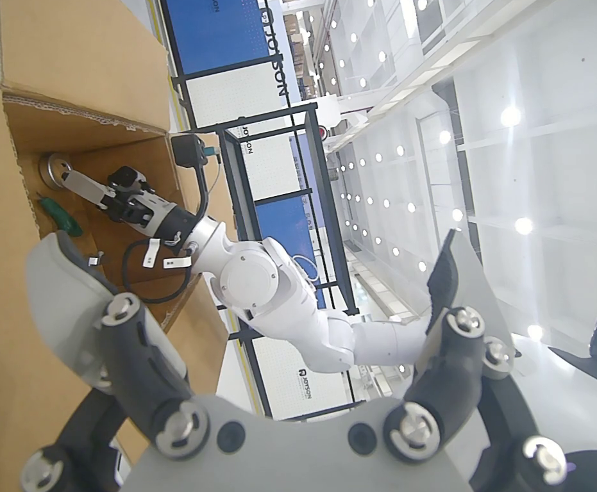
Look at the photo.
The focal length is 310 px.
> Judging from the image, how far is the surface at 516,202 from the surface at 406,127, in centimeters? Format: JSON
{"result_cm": 237.2}
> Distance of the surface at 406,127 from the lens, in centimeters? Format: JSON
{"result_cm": 559.8}
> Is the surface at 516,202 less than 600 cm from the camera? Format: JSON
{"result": true}
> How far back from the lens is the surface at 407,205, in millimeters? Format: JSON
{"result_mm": 6025}
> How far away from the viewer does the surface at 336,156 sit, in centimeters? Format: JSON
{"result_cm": 670.7}
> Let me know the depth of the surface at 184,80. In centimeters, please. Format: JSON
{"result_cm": 290.9}
